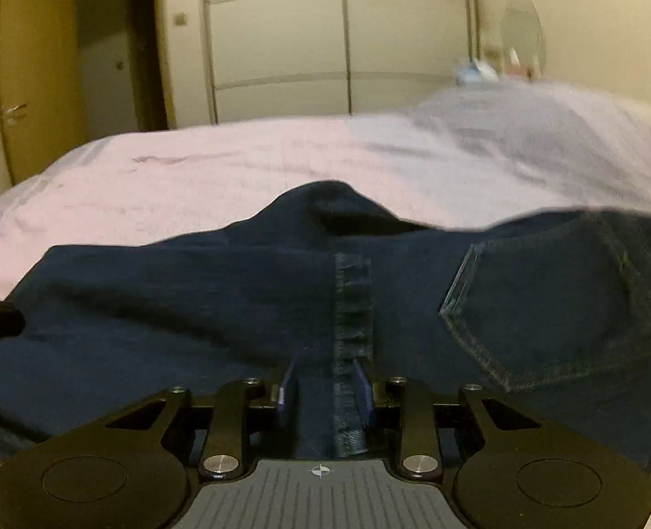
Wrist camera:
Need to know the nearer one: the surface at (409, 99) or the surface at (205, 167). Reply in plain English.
The surface at (205, 167) is nearer.
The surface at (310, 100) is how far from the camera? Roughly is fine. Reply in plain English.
Roughly 188 centimetres from the viewpoint.
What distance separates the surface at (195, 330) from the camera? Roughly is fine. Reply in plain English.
I'd say 16 centimetres.
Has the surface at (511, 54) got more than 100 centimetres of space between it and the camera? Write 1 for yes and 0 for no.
1
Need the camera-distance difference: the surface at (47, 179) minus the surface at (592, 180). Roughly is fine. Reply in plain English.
The surface at (47, 179) is farther by 24 centimetres.
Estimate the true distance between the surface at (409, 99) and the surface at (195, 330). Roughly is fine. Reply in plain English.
Straight line: 215 centimetres.
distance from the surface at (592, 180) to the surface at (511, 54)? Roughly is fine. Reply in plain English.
Straight line: 143 centimetres.
